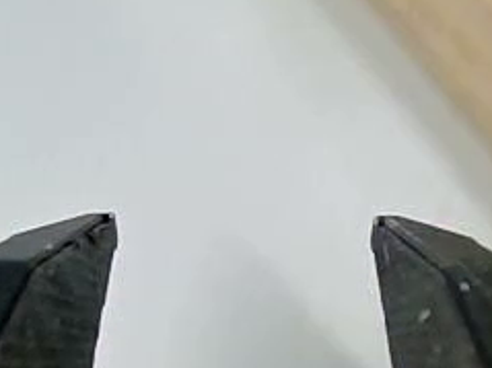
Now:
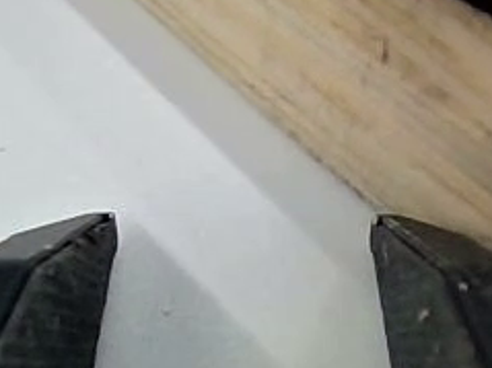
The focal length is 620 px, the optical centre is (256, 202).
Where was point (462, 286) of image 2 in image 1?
on the gripper
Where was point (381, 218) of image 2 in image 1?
on the gripper
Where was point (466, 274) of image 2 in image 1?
on the gripper
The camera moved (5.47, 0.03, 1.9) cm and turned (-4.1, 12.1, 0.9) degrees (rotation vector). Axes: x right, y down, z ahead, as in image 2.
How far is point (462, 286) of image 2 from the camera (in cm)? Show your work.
Same point in image 1: it moves with the camera, so can't triangulate
Depth by eye ≈ 6.7 cm
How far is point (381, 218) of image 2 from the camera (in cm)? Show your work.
Same point in image 1: it moves with the camera, so can't triangulate
Depth by eye ≈ 9.1 cm
